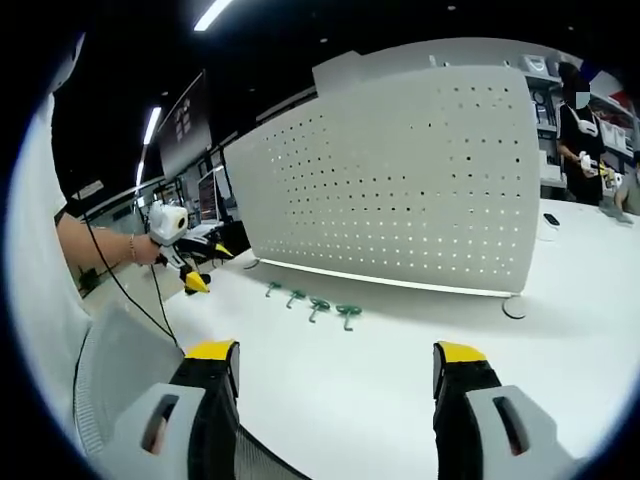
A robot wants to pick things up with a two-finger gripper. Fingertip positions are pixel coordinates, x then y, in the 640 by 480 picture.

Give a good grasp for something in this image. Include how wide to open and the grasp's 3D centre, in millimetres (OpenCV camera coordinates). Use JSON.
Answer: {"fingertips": [[334, 311], [365, 312]], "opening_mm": 55, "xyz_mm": [31, 115, 353]}

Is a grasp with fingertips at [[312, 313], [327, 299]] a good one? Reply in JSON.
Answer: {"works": true}

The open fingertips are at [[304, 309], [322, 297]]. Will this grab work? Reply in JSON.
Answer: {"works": true}

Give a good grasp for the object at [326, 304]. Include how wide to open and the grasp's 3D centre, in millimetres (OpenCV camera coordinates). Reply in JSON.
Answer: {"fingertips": [[315, 316], [324, 296]], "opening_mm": 57, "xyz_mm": [-22, 114, 387]}

